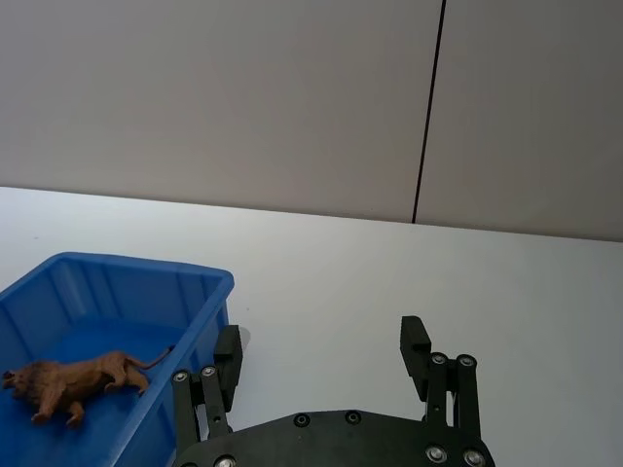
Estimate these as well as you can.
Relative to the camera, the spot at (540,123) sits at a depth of 0.446 m.
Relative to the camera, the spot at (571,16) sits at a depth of 0.389 m.
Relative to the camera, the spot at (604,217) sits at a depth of 0.485 m.
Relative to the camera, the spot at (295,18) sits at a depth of 0.452 m.
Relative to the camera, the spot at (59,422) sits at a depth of 0.283 m.
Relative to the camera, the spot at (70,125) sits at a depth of 0.575 m.
